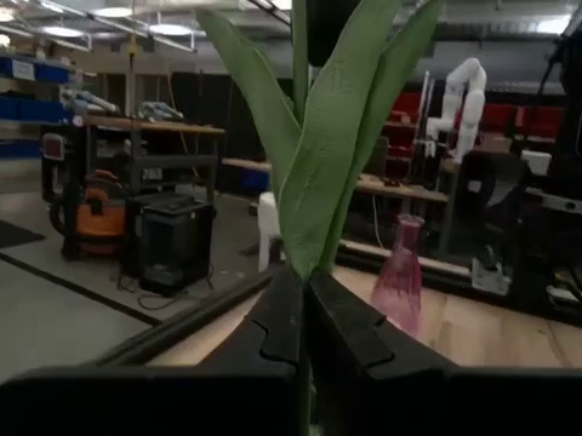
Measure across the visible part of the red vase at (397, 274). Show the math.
Physical size ≈ 4.9 cm
Edge pixels: (380, 274), (419, 275)
Apparent size = √((419 - 380)² + (275 - 274)²) = 39 px
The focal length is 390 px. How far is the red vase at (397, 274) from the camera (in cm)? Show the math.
Distance from the camera = focal length × physical size / apparent size = 390 × 4.9 / 39 = 49.0 cm
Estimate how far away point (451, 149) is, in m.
2.351
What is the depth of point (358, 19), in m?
0.107
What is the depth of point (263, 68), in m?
0.111
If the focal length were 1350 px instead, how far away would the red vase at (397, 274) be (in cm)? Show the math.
Distance from the camera = focal length × physical size / apparent size = 1350 × 4.9 / 39 = 169.6 cm
